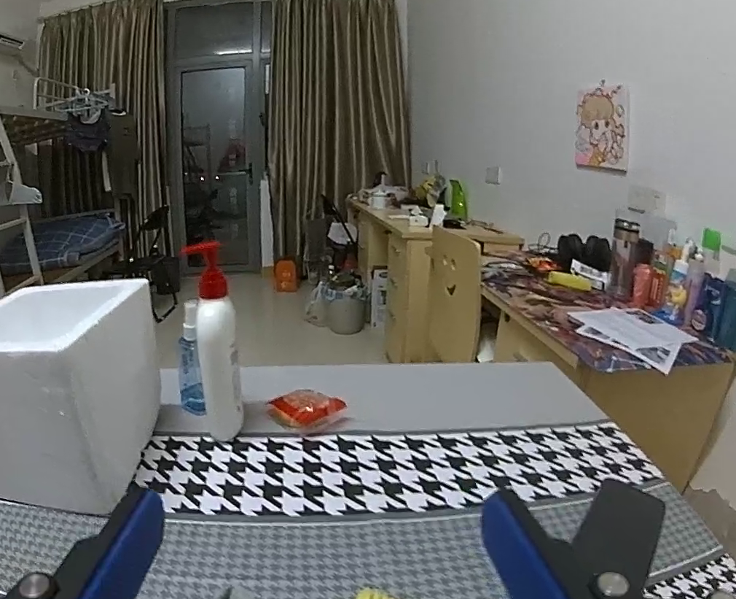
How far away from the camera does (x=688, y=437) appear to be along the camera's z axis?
858 mm

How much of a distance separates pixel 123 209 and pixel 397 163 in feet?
7.871

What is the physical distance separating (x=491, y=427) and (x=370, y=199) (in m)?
2.600

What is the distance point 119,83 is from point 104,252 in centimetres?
156.7

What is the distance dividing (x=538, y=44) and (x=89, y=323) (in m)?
2.043

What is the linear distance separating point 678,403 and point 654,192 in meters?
0.674

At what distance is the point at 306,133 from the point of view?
3.620 m

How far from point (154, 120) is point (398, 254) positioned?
2.679 meters

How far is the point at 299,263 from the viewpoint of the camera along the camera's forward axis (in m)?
3.775

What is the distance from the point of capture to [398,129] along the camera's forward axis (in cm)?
372.1

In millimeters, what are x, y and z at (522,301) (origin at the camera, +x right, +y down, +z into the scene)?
(351, -3, 981)

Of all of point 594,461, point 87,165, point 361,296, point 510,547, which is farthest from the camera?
point 87,165

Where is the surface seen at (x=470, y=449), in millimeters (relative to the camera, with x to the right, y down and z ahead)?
(109, 152, 439)

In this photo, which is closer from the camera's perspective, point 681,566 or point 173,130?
point 681,566

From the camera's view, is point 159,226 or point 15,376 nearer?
point 15,376

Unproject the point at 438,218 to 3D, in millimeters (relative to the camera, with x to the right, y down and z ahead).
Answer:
(318, -368, 1985)

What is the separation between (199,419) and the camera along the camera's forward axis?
1.515 feet

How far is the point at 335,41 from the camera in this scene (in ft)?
11.270

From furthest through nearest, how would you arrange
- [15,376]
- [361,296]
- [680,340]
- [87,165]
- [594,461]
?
1. [87,165]
2. [361,296]
3. [680,340]
4. [594,461]
5. [15,376]

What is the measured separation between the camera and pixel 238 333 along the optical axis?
2658mm

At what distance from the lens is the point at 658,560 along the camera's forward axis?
0.279m

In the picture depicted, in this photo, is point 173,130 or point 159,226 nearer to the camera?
point 159,226

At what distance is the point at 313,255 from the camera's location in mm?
3560
